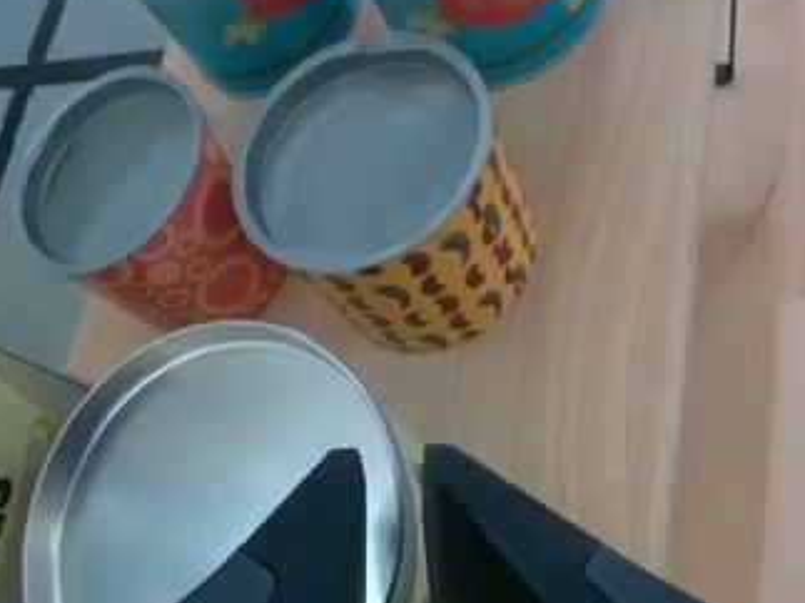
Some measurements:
fingertip-to-can lid at column 215, row 482 lateral offset ... 2.7cm left
the can lid at column 215, row 482 depth (from camera) ... 13.4cm
